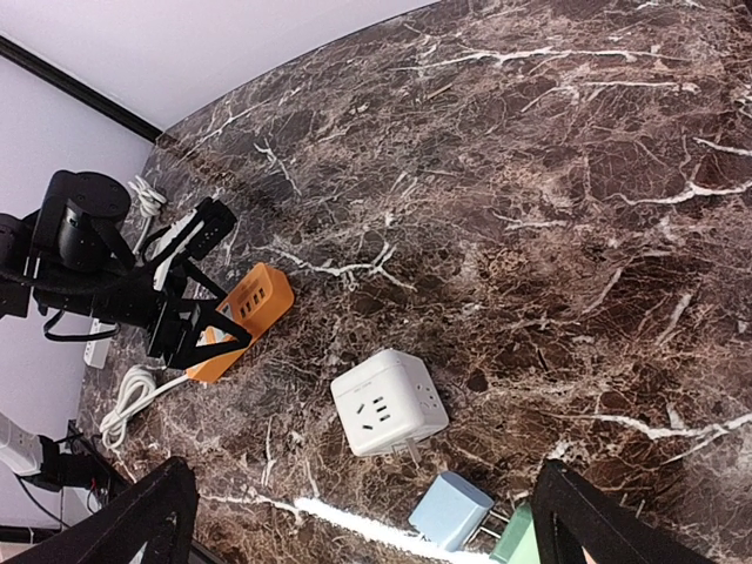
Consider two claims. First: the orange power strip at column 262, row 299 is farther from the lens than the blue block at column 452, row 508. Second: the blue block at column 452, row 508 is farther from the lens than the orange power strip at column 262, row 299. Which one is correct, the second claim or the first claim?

the first claim

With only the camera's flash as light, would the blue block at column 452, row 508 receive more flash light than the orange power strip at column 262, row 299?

yes

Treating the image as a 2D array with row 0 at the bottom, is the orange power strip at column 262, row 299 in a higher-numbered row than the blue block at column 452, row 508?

yes

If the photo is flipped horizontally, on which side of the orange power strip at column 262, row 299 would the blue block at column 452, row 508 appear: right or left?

left

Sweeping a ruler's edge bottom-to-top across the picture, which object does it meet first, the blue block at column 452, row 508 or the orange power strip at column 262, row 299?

the blue block

